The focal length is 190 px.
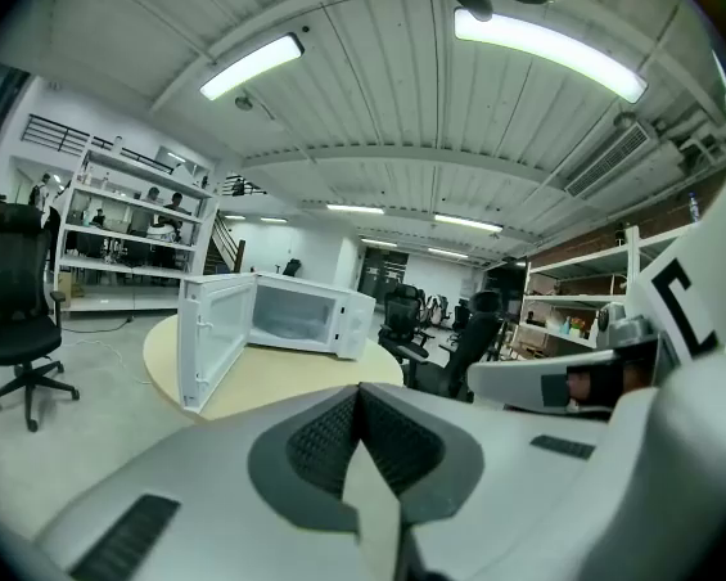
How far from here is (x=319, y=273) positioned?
4908 mm

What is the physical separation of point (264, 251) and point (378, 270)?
320.0 cm

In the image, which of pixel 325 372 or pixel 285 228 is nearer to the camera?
pixel 325 372

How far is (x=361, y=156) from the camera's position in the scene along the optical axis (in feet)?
7.621

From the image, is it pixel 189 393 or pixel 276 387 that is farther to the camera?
pixel 276 387

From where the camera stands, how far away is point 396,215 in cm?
423.2

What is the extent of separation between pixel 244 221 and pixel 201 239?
281.0 centimetres

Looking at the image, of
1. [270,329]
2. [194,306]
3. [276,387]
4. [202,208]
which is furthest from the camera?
[202,208]

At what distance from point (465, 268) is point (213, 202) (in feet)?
18.746

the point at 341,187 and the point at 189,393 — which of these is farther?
the point at 341,187

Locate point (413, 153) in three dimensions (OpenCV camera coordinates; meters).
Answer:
(0.650, -1.745, 2.132)

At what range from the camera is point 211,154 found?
2.325 meters

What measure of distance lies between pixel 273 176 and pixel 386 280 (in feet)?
12.254

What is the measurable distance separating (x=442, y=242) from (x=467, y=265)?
0.904 meters

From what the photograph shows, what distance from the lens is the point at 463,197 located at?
3.052 metres

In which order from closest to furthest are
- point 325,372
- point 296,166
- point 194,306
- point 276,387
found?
point 194,306, point 276,387, point 325,372, point 296,166

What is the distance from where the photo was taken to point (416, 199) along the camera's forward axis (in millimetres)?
3622

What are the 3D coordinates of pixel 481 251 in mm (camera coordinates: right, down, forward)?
(3146, -1034, 4670)

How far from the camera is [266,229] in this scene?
4861 mm

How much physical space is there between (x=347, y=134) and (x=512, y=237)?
3.826 meters

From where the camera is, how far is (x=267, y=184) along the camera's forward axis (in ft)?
11.969

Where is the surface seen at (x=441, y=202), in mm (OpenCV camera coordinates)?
(1539, -1717, 3458)

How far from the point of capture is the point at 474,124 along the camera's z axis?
1482mm
